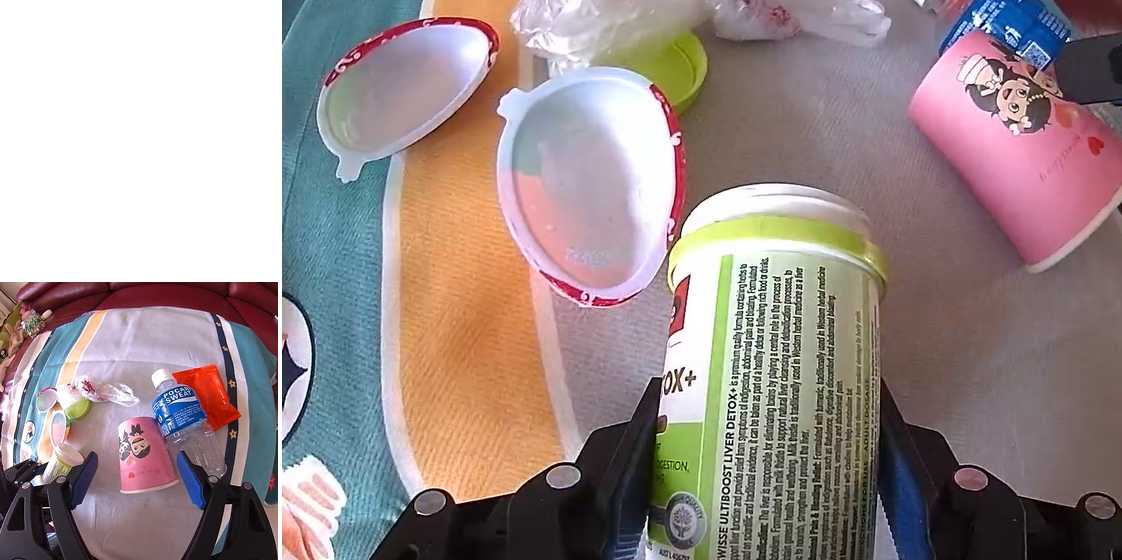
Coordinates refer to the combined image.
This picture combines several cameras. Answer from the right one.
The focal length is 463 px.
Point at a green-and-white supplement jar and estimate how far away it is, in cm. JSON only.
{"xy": [769, 390], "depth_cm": 8.2}
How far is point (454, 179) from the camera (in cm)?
12.8
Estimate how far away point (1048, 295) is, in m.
0.18
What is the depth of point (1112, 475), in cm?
16.1
